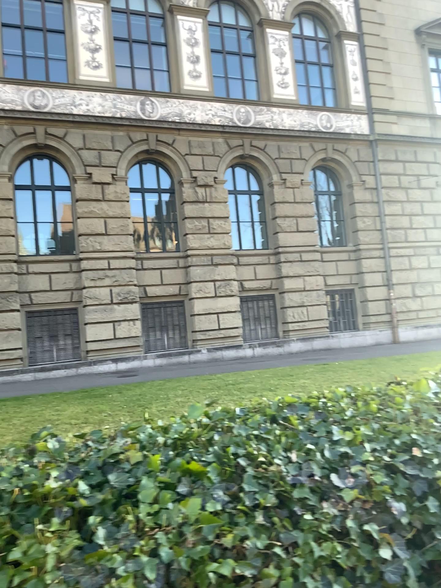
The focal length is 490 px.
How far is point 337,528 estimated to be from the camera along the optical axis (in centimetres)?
125

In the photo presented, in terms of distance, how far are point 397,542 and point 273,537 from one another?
1.12 feet

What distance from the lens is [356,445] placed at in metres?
1.52

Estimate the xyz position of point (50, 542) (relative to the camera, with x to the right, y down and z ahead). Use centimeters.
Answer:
(-39, 58, 112)

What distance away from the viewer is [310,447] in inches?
59.0

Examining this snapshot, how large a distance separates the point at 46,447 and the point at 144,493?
41cm

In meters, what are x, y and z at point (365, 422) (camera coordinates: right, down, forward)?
(0.50, 0.46, 1.67)

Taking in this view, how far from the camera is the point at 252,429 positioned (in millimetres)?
1591

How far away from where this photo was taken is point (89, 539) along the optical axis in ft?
3.78

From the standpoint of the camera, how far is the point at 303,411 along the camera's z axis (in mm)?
1765

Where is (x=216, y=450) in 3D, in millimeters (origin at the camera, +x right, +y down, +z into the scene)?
(-11, 492, 1472)

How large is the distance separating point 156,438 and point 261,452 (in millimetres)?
364

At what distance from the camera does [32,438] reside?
5.32 feet

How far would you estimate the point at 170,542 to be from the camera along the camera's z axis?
1.14 m

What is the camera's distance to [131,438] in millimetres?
1645
